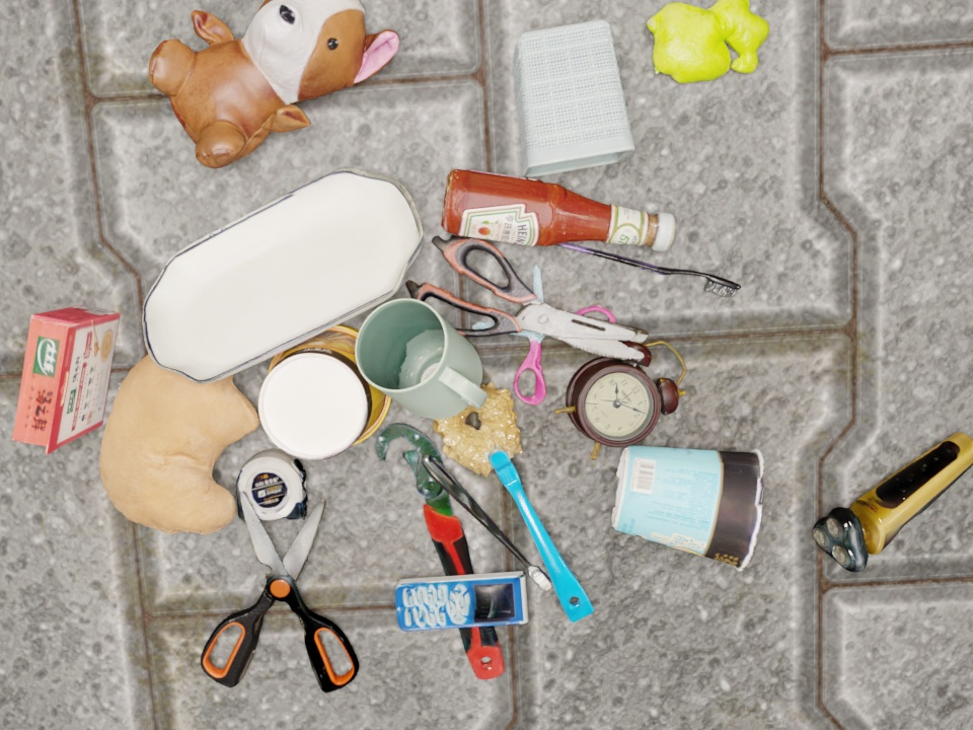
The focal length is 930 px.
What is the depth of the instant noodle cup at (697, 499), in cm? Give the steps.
Opposite edges: (612, 509), (762, 509)
True size across the line of sight ≈ 13.6 cm
Apparent size = 762 - 612 = 150 px
Distance = focal length * true size / apparent size = 930 * 13.6 / 150 = 84.3 cm
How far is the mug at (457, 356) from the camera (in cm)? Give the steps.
Opposite edges: (372, 311), (478, 408)
True size across the line of sight ≈ 12.4 cm
Apparent size = sqrt((478 - 372)^2 + (408 - 311)^2) = 144 px
Distance = focal length * true size / apparent size = 930 * 12.4 / 144 = 80.1 cm
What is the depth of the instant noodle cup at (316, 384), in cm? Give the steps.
Opposite edges: (271, 441), (376, 388)
True size across the line of sight ≈ 10.6 cm
Apparent size = sqrt((376 - 271)^2 + (441 - 388)^2) = 118 px
Distance = focal length * true size / apparent size = 930 * 10.6 / 118 = 83.5 cm
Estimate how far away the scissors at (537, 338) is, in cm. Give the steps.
Opposite edges: (595, 304), (533, 406)
True size across the line of sight ≈ 11.1 cm
Apparent size = sqrt((595 - 533)^2 + (406 - 304)^2) = 119 px
Distance = focal length * true size / apparent size = 930 * 11.1 / 119 = 86.7 cm
